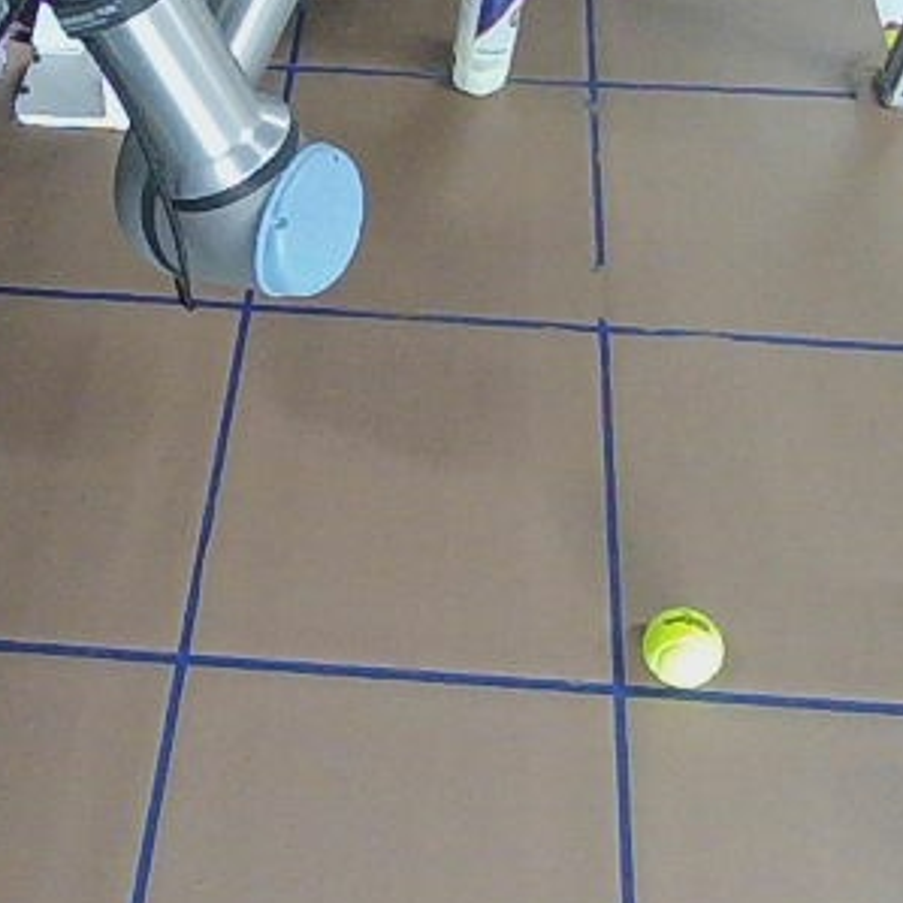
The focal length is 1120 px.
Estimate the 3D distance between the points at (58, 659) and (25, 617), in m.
0.057
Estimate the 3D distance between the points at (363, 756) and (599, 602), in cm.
26.3
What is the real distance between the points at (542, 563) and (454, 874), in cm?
29.2
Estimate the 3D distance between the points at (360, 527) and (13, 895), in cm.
43.2
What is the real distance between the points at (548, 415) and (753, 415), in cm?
21.6
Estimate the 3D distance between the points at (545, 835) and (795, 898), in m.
0.206
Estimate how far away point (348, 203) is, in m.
0.862
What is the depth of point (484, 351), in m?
1.221
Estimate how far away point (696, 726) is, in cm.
98.9
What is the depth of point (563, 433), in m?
1.165
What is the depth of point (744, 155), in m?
1.398
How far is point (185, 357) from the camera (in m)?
1.220
